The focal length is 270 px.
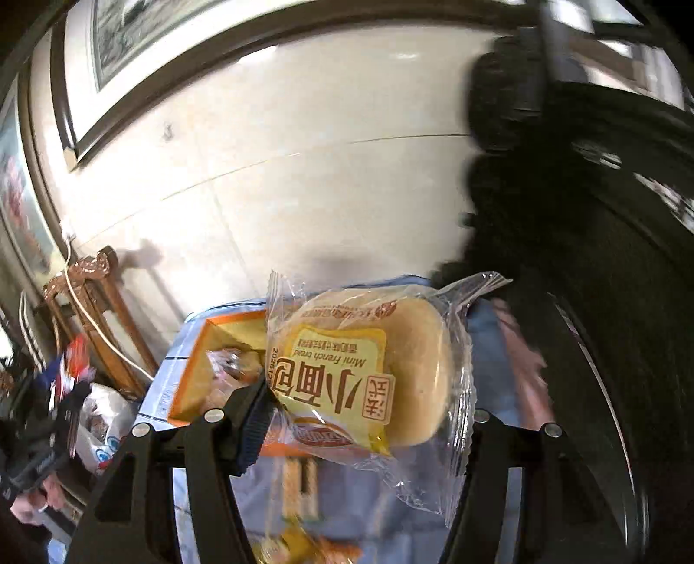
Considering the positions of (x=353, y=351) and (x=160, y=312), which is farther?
(x=160, y=312)

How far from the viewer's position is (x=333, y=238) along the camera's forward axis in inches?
19.53

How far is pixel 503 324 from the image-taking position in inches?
17.09

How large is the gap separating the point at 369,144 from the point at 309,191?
13.3cm

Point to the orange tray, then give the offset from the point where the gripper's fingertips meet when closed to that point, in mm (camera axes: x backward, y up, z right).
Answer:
[190,372], offset (-236, -89, -251)

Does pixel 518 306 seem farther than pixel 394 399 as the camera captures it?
Yes

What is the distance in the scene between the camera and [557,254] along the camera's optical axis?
308mm

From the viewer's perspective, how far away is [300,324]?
99 millimetres

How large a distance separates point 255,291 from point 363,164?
37.1 centimetres

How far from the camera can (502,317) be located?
444 mm

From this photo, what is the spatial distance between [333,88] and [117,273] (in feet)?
2.564

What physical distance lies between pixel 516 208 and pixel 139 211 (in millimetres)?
758

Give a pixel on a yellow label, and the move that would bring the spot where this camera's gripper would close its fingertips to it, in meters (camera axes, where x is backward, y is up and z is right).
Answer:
(369,369), offset (0.051, 0.014, 0.006)

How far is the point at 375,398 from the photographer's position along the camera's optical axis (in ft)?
0.243

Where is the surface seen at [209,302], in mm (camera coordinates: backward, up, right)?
(-634, -20, -358)

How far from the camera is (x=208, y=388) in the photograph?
39.6cm

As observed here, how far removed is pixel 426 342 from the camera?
0.078m

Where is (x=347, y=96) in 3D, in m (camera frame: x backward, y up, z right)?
(-0.329, 0.303, 0.001)

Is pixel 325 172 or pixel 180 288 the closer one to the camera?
pixel 325 172
